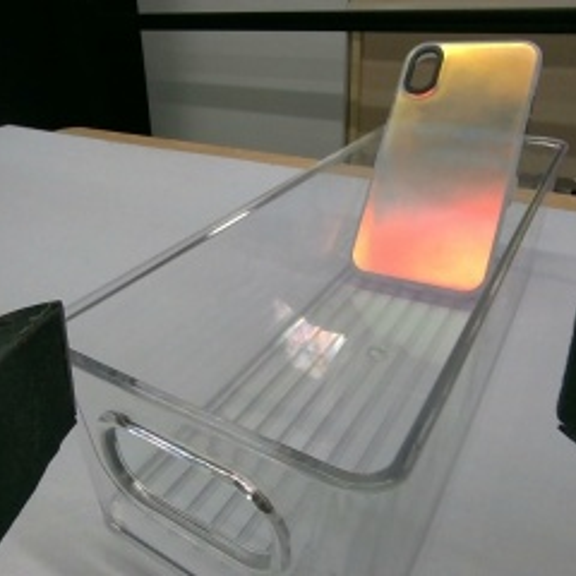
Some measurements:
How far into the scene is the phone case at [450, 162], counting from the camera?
28.0 cm
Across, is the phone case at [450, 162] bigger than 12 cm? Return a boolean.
False
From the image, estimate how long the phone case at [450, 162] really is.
13.9 cm
